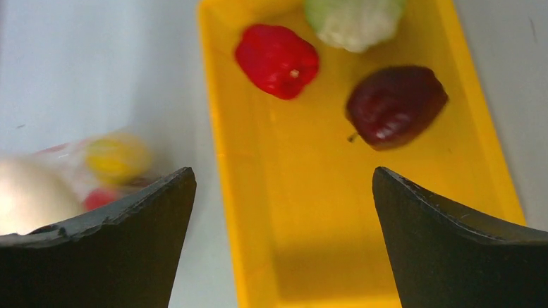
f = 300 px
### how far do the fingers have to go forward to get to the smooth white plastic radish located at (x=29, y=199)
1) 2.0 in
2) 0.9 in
2

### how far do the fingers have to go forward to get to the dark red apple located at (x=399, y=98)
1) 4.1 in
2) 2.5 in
1

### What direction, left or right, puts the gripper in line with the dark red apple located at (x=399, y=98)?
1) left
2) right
2

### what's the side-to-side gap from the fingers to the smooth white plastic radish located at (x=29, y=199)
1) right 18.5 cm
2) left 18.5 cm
2

